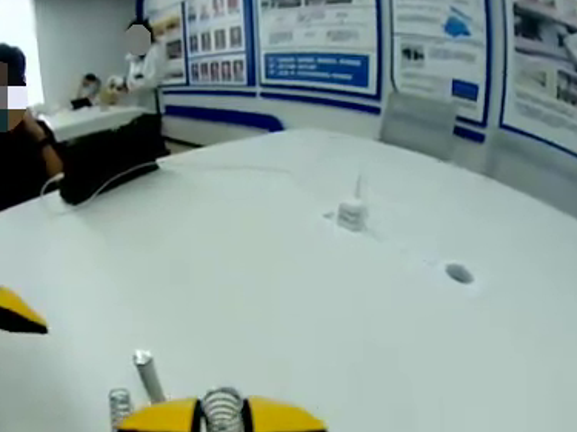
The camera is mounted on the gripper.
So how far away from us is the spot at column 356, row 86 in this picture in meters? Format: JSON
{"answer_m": 2.24}
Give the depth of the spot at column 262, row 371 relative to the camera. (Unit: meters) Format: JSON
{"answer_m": 0.23}
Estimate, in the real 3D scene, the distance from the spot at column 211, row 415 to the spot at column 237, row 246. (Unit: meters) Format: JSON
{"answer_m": 0.30}
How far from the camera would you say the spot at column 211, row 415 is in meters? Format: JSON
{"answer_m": 0.10}
